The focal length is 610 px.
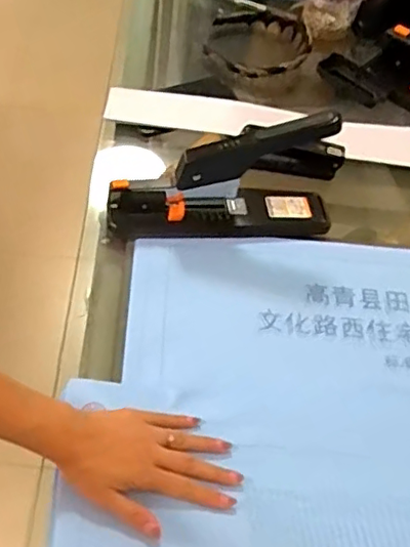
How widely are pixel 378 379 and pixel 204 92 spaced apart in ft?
1.623

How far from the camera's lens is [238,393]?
27.32 inches

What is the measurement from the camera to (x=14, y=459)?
59.36 inches

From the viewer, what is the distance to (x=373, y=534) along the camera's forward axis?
63.1 cm

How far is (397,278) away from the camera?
797 millimetres

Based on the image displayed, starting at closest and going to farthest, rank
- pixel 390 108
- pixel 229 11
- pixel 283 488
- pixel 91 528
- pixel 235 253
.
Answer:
pixel 91 528, pixel 283 488, pixel 235 253, pixel 390 108, pixel 229 11

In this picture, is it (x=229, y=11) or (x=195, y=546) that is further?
(x=229, y=11)

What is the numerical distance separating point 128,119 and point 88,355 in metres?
0.379

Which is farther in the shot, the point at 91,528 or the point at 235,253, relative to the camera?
the point at 235,253

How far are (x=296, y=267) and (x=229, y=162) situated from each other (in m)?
0.157

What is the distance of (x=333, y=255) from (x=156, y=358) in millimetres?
271

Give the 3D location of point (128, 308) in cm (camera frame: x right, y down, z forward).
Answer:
(-9.1, 4.1, 71.4)

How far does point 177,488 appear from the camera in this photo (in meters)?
0.596

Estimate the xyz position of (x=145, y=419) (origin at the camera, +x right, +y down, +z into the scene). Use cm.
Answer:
(-6.2, 14.6, 62.0)

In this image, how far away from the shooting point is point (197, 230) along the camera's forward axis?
79.5 centimetres

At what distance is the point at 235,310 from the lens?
0.742 meters

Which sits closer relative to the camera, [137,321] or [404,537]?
[404,537]

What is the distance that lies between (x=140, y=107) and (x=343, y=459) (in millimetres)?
567

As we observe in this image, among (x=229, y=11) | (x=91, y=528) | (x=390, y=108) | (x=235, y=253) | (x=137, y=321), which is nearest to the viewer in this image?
(x=91, y=528)

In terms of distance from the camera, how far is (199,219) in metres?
0.799

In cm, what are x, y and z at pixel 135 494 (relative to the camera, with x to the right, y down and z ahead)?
(-6.7, 20.7, 58.3)

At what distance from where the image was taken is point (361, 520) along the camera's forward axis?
2.096ft

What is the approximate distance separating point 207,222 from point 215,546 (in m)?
0.384
